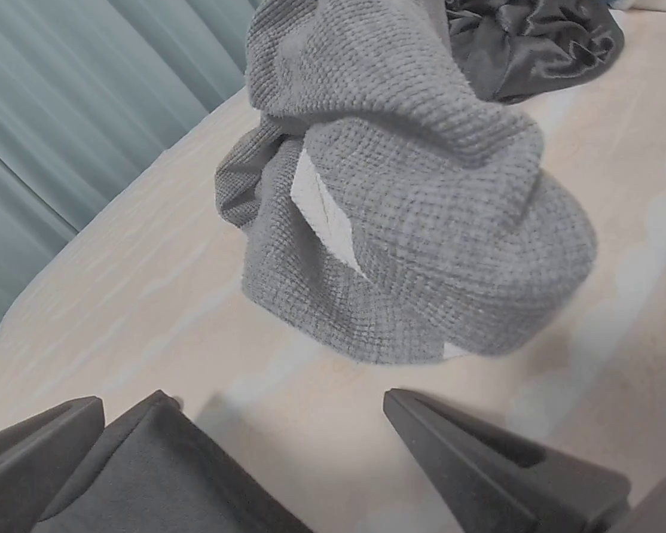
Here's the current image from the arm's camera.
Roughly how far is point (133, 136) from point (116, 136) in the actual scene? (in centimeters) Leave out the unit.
7.2
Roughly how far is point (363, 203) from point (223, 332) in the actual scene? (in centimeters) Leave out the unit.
10.9
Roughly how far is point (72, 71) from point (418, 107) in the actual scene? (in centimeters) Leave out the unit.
132.6
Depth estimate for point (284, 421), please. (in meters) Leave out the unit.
0.112
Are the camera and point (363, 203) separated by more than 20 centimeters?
Nope.
